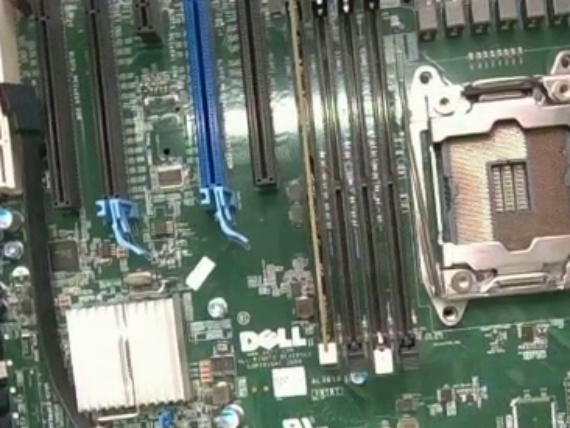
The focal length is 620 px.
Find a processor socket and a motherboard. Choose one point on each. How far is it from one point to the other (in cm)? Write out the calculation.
Processor socket: pixel (513, 218), depth: about 24.2 cm
Motherboard: pixel (363, 226), depth: about 24.3 cm
Gap in the image plane: about 5.9 cm
Depth gap = 24.3 - 24.2 = 0.1 cm
Total distance = sqrt(gap in the image plane^2 + depth gap^2) = sqrt(5.9^2 + 0.1^2) = 5.9 cm
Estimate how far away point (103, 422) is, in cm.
25.1
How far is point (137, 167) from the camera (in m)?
0.25
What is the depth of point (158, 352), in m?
0.24
